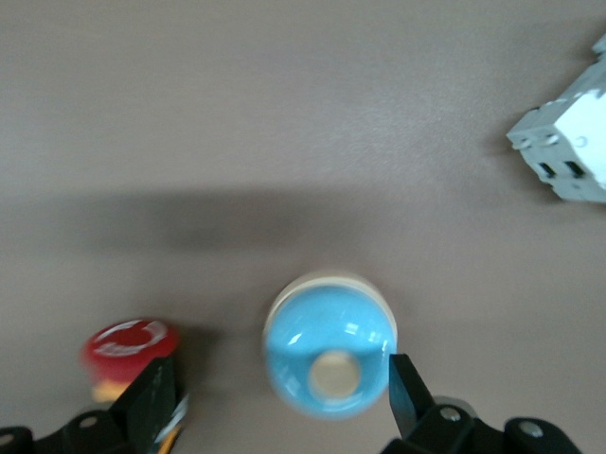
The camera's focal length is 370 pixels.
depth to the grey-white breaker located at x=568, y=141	14 cm
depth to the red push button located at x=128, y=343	16 cm
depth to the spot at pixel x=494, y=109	17 cm
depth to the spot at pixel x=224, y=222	18 cm
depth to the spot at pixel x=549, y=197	17 cm
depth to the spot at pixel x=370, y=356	15 cm
